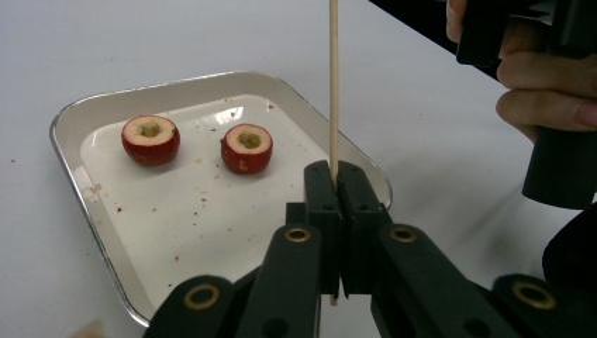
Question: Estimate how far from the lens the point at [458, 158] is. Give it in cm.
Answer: 26

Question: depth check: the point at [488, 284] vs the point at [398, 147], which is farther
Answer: point at [398, 147]

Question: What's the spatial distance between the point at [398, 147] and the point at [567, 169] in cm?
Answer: 13

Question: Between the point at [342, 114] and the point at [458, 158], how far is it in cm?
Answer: 11

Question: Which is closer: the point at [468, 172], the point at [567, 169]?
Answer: point at [567, 169]

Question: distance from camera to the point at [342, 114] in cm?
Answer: 26

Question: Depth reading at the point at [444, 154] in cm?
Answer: 26

